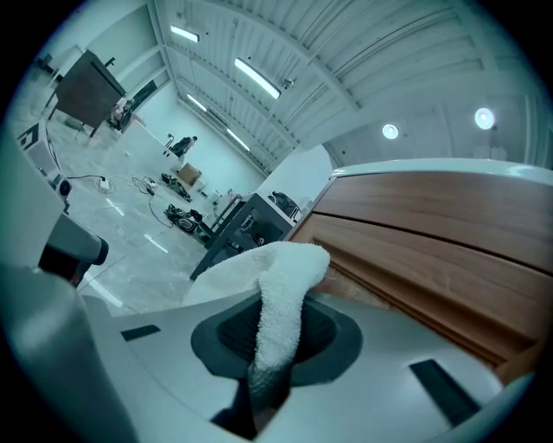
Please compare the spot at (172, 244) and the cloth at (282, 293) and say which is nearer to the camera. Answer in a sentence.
It's the cloth at (282, 293).
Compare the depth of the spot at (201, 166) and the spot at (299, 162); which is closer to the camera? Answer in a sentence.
The spot at (299, 162) is nearer the lens.
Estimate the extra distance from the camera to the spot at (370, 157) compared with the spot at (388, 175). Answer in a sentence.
It's 4.94 m deeper.
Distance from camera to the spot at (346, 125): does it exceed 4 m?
no
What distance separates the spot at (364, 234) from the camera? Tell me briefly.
Approximately 0.11 m.
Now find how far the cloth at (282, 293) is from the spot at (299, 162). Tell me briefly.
Approximately 3.58 m.
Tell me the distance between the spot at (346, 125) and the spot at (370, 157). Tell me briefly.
roughly 4.72 m
